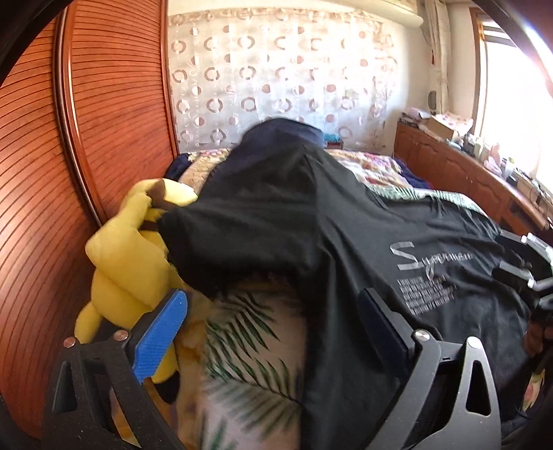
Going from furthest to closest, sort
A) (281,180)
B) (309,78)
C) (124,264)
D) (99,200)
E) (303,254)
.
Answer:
(309,78)
(99,200)
(124,264)
(281,180)
(303,254)

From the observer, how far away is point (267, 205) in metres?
0.210

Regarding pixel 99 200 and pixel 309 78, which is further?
pixel 309 78

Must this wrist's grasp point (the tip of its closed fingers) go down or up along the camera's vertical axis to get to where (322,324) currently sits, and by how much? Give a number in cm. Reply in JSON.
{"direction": "down", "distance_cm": 4.0}

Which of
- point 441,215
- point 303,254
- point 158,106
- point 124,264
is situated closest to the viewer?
point 303,254

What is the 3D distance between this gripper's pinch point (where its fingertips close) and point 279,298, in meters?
0.087

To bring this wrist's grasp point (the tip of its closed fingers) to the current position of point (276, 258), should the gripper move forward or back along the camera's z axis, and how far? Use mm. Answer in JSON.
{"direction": "forward", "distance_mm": 41}

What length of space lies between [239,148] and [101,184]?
47.0cm

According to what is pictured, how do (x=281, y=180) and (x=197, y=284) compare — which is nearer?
(x=197, y=284)

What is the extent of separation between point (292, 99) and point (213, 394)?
2.077 meters

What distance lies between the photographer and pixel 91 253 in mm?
276

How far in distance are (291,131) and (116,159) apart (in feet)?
1.918

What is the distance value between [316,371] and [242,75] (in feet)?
6.699

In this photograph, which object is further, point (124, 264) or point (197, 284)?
point (124, 264)

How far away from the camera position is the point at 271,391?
0.474 ft

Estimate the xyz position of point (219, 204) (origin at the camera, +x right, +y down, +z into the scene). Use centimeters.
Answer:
(-5.1, -2.9, 20.7)

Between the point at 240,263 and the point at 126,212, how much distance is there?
0.313m

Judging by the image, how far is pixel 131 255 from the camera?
0.308m

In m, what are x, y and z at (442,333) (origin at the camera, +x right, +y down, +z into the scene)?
(0.195, 0.114, 0.165)

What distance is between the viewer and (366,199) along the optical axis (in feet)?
1.047

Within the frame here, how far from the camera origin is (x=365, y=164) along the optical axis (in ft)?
3.995

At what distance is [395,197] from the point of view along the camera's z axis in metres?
0.392

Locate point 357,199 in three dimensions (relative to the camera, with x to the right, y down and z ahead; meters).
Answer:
(0.124, -0.048, 0.290)

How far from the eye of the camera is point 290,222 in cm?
19.5

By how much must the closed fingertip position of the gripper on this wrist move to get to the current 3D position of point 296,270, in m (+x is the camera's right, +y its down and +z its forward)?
(0.020, -0.005, 0.041)

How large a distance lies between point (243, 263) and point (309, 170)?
5.58 inches

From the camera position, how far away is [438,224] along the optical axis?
0.319 metres
